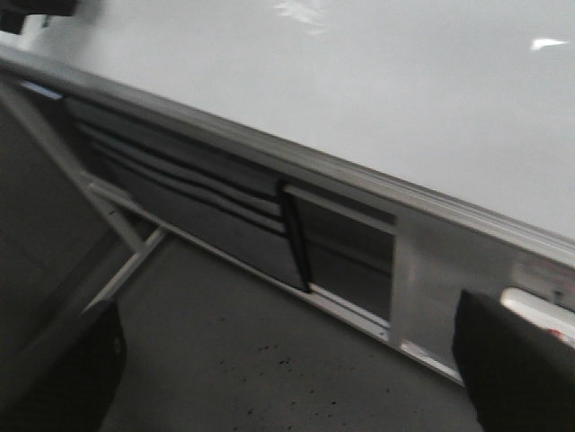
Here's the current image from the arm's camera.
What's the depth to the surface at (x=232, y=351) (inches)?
Maybe 45.1 inches.
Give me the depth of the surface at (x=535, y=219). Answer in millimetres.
I'd estimate 301 millimetres.
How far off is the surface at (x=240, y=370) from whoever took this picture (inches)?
43.9 inches from the camera.
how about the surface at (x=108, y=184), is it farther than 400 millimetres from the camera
Yes
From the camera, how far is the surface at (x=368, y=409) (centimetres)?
I'd estimate 101.4 centimetres.
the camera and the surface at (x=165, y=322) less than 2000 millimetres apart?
Yes
